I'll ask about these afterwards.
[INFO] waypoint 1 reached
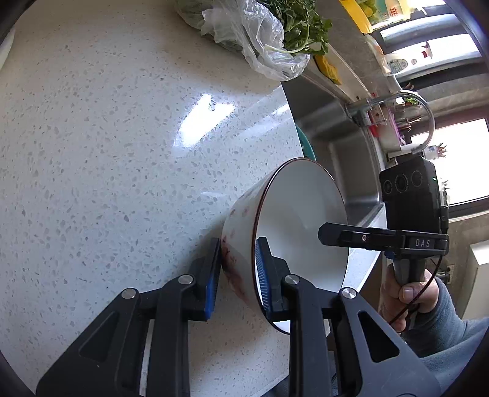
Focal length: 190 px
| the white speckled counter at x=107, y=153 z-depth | 11.8 cm. |
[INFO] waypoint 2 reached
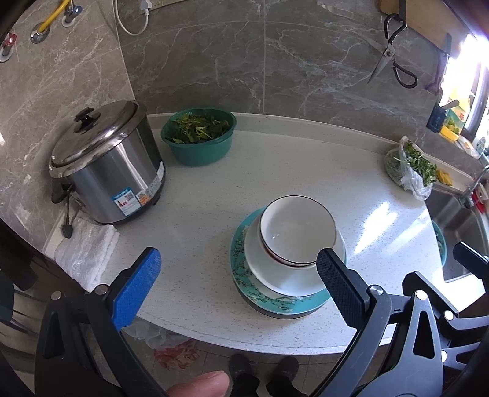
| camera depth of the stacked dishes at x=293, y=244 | 19.6 cm. |
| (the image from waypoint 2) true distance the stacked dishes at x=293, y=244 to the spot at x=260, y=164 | 27.3 cm. |
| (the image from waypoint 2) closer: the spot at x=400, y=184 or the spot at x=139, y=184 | The spot at x=139, y=184. |
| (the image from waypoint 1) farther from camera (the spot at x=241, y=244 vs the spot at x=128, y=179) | The spot at x=128, y=179. |
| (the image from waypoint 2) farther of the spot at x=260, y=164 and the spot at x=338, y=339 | The spot at x=260, y=164. |
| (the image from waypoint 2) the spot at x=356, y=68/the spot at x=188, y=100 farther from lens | The spot at x=188, y=100. |
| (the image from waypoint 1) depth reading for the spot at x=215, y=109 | 18.8 cm. |
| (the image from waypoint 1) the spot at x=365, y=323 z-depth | 5.1 cm. |
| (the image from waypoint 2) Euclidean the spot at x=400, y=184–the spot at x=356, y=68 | 31.7 cm. |
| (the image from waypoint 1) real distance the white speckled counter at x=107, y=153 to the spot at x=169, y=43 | 16.3 cm. |
